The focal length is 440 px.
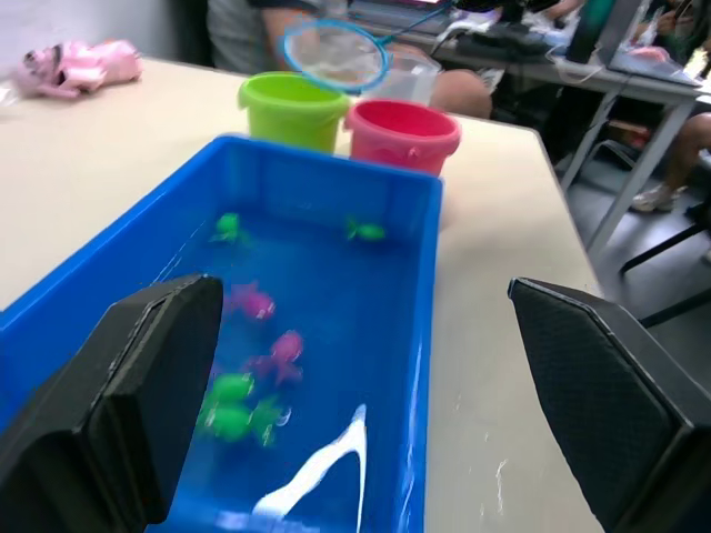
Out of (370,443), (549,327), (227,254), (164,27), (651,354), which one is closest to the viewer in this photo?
(651,354)

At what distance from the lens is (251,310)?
0.300 metres

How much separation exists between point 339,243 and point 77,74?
1.640 feet

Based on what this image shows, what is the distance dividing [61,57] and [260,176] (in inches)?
17.42

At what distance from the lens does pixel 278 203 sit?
386mm

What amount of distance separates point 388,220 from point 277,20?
2.558 ft

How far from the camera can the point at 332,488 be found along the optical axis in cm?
21.4

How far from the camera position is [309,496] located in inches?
8.22

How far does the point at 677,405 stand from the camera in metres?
0.057

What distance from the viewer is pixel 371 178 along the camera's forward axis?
0.365 m

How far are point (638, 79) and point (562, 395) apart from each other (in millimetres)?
1249

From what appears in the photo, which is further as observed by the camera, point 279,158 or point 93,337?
point 279,158

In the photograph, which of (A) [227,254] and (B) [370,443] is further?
(A) [227,254]

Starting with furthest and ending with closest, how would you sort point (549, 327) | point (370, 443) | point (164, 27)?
point (164, 27) → point (370, 443) → point (549, 327)

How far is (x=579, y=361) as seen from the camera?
0.244 feet

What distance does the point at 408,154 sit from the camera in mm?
401

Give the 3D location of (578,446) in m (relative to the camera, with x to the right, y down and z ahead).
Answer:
(0.040, 0.031, 0.076)

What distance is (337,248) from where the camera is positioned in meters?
0.382

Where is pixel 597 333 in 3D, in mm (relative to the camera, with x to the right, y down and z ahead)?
(39, 11, 69)

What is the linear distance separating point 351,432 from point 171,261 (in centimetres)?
17.8

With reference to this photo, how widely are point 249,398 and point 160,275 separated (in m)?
0.117

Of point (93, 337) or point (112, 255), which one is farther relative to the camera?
point (112, 255)

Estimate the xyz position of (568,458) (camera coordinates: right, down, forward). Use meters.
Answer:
(0.040, 0.035, 0.079)
